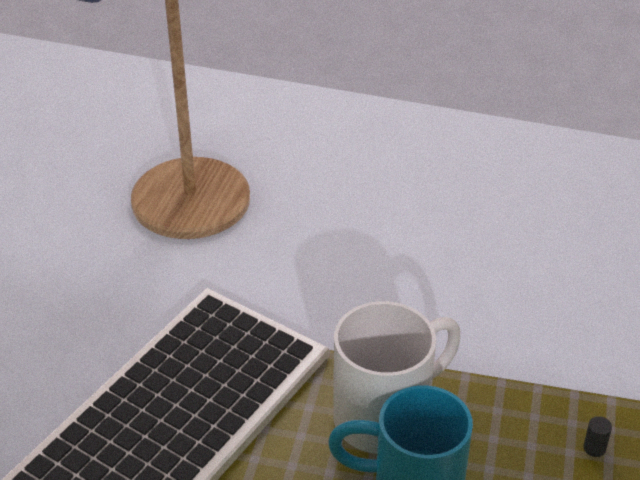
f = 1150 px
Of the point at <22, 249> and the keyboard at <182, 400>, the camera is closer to the keyboard at <182, 400>.
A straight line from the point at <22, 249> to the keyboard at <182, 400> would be 261mm long.
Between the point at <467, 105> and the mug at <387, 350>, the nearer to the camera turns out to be the mug at <387, 350>.
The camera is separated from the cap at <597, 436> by 882mm.
